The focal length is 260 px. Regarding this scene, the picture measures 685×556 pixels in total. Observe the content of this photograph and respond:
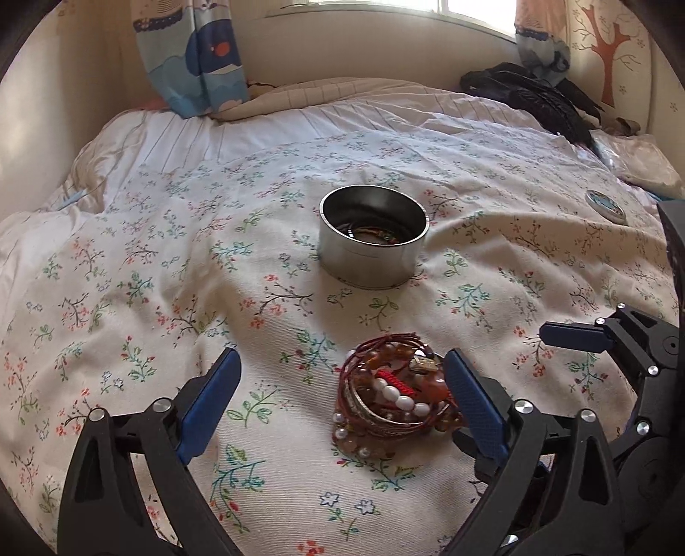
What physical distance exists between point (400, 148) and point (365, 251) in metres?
0.321

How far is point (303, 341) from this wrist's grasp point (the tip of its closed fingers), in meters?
0.054

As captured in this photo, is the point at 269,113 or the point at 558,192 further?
the point at 269,113

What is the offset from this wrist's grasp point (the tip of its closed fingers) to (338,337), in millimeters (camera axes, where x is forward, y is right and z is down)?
(61, -1, 9)

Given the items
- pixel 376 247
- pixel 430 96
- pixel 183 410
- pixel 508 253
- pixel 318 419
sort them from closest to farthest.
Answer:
pixel 183 410, pixel 318 419, pixel 376 247, pixel 508 253, pixel 430 96

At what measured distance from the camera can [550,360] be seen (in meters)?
0.141

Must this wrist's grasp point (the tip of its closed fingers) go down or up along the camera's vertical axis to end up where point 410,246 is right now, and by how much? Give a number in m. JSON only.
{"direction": "up", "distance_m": 0.060}

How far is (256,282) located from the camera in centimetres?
20.9

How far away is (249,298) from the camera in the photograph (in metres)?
0.194

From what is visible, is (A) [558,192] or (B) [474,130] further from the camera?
(B) [474,130]

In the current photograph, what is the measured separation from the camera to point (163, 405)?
0.212 feet

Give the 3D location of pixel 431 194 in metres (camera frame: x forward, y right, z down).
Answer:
(0.292, 0.109, -0.100)

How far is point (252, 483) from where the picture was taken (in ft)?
0.315

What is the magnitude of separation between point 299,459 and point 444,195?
299 millimetres

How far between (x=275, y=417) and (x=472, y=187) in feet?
1.079

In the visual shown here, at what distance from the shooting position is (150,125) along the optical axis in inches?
19.26

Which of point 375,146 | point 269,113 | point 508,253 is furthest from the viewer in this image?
point 269,113

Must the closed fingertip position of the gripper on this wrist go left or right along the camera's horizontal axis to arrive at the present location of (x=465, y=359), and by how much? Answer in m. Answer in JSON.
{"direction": "right", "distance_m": 0.053}

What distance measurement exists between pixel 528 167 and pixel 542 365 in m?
0.388

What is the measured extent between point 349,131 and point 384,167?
0.267 meters

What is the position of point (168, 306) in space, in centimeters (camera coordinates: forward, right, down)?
(23.0, -17.7, 2.9)

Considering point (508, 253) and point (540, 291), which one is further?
point (508, 253)

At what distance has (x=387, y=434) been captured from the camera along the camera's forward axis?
13.0cm

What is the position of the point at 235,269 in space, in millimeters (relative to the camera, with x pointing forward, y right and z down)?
(214, -90, -8)

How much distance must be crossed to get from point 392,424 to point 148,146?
28.54 inches

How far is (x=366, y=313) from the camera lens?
0.207 metres

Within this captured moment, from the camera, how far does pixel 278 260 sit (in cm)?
23.4
